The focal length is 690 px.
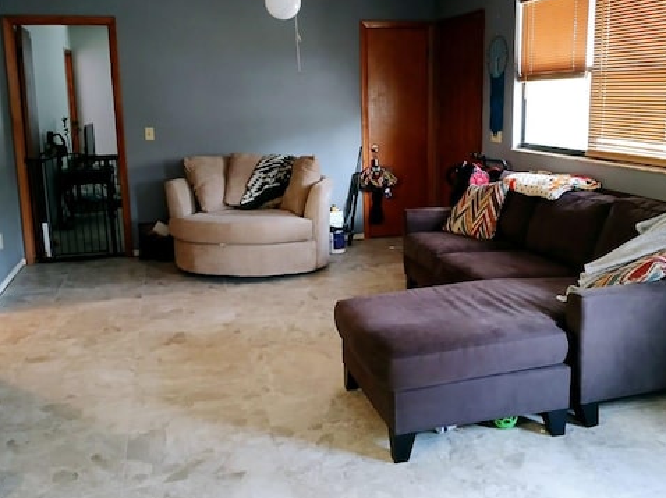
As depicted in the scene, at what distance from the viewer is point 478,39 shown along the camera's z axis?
5541 mm

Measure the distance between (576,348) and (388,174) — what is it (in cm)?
378

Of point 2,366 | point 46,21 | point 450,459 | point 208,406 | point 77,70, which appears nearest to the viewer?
point 450,459

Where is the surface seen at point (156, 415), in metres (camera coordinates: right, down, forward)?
(-0.77, 0.73, 3.12)

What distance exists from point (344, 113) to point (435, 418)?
13.8 feet

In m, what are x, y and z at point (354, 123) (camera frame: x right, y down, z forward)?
(0.20, -1.18, 6.41)

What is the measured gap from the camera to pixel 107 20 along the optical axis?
19.0ft

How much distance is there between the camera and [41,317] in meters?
4.56

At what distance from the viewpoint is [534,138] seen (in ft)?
16.3

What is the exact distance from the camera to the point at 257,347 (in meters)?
3.90

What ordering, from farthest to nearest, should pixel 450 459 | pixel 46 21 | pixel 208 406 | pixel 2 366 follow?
pixel 46 21
pixel 2 366
pixel 208 406
pixel 450 459

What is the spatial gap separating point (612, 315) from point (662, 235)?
49 cm

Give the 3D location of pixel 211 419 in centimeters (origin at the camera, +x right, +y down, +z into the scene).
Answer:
(-52, 73, 306)

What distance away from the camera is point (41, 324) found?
4419 millimetres

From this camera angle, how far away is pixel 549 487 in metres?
2.45

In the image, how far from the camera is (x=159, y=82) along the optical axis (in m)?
5.99

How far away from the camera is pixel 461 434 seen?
2837 mm

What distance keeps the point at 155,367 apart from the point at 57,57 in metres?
6.55

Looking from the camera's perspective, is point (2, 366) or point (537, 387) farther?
point (2, 366)

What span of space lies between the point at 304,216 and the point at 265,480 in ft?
9.94

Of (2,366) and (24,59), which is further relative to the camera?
(24,59)

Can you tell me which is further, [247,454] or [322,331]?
[322,331]

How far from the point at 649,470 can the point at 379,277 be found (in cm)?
294
